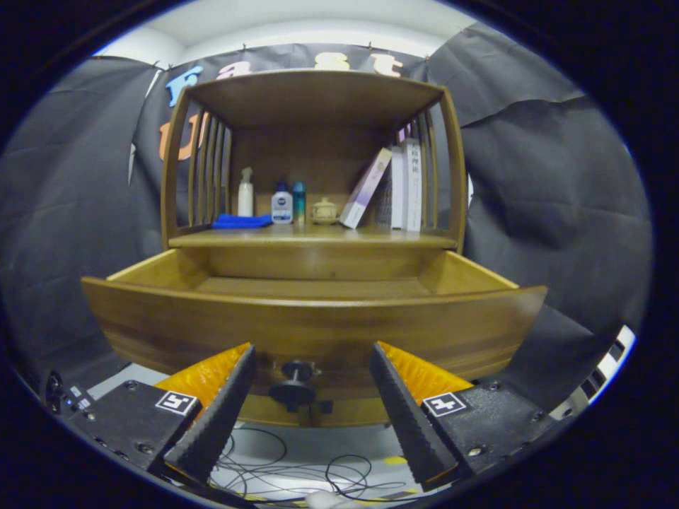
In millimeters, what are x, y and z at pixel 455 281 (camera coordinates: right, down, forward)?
(193, 50, 338)

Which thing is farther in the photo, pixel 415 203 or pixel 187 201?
pixel 187 201

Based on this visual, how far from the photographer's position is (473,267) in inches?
11.50

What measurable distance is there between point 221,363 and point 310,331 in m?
0.07

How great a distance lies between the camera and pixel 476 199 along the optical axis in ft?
3.05

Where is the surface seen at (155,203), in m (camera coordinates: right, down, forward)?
(-0.902, -0.301, 0.822)

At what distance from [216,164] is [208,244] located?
35.4cm

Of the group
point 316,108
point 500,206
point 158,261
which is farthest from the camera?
point 500,206

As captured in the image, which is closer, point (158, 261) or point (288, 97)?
point (158, 261)

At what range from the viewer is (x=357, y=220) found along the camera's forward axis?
535 mm

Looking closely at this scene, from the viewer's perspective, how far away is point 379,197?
650 mm

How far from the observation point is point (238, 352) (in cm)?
11.8

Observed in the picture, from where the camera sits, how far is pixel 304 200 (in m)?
0.66

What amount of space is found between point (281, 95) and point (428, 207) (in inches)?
18.68

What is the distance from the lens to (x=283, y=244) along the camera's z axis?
14.04 inches

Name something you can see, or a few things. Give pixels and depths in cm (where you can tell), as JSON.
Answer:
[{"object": "folded blue cloth", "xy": [242, 221], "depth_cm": 52.8}, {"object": "countertop", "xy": [312, 239], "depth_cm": 36.3}, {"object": "dark round knob", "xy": [295, 384]}, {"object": "little lidded jar", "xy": [325, 210], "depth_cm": 61.1}, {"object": "white spray bottle", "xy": [245, 192], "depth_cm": 60.4}, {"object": "leaning box", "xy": [367, 188], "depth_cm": 52.2}]

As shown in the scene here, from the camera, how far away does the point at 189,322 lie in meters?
0.15

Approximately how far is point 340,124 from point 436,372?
75.1 centimetres
